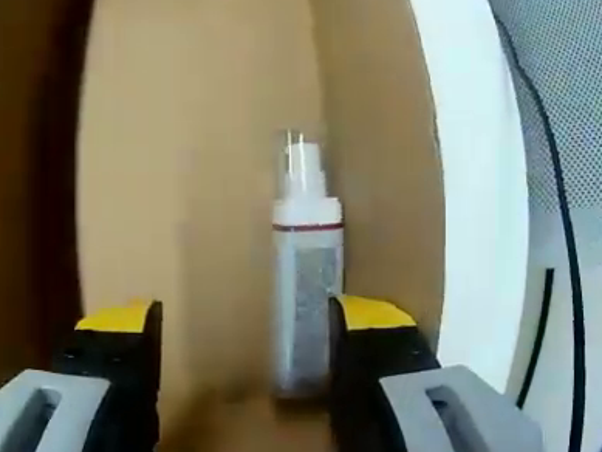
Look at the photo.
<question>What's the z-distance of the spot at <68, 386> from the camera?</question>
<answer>55 mm</answer>
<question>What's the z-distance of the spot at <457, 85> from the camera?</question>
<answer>182 mm</answer>
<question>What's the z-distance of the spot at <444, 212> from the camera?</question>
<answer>80 mm</answer>
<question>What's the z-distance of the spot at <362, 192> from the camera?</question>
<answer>125 mm</answer>
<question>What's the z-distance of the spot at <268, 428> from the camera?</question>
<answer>162 mm</answer>
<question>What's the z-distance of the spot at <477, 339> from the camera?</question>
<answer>200 mm</answer>
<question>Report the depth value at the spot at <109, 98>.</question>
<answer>132 mm</answer>
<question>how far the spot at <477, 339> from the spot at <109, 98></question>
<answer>274 mm</answer>
